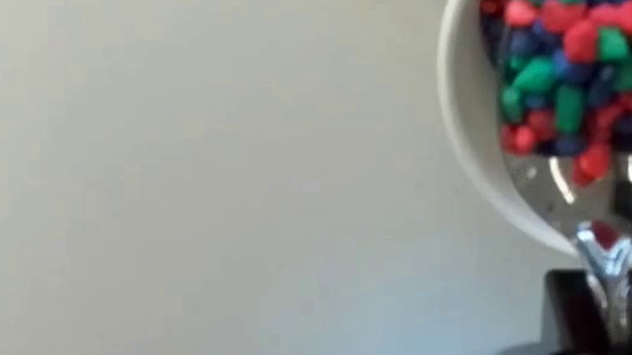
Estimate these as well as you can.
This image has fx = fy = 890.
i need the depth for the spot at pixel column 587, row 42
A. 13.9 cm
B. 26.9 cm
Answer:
A.
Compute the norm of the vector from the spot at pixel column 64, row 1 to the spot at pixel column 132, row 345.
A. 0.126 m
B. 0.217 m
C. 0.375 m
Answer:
A.
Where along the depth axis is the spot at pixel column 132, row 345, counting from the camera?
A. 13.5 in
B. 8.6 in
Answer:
A.
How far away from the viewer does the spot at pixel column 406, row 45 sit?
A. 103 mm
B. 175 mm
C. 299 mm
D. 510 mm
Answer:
C.
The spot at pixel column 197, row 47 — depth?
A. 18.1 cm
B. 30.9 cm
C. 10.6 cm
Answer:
B.
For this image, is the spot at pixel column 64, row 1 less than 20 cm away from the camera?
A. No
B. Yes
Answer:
A.
